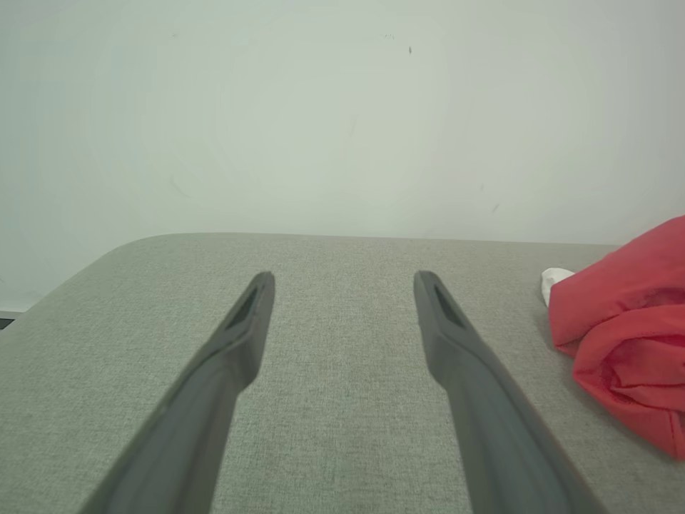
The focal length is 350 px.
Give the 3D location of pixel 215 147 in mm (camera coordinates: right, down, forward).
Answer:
(-222, -193, 606)

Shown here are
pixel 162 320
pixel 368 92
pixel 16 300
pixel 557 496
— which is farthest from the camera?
pixel 16 300

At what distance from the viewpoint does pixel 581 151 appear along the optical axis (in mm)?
598

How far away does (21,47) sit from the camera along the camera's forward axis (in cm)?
54.4

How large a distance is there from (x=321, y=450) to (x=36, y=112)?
2.464 feet

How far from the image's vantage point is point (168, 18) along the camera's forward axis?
0.53 meters

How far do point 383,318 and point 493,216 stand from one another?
0.44m

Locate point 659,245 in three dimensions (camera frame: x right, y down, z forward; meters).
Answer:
(0.218, -0.008, 0.229)

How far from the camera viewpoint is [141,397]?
23.1cm

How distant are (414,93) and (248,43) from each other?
10.81 inches

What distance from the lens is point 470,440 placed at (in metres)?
0.07

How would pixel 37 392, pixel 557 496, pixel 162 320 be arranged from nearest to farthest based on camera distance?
pixel 557 496, pixel 37 392, pixel 162 320

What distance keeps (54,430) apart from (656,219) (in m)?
0.92

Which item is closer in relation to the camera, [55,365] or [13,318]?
[55,365]

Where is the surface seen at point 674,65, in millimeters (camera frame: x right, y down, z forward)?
(541, -313, 539)

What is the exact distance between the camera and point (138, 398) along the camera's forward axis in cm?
23.1

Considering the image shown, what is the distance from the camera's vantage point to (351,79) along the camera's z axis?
1.841 feet

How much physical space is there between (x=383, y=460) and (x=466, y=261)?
10.71 inches

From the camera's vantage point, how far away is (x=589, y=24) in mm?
523

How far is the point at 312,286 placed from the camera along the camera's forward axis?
351 mm

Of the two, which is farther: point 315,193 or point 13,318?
point 13,318

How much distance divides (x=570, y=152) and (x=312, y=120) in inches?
17.75

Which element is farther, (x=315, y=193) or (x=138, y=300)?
(x=315, y=193)
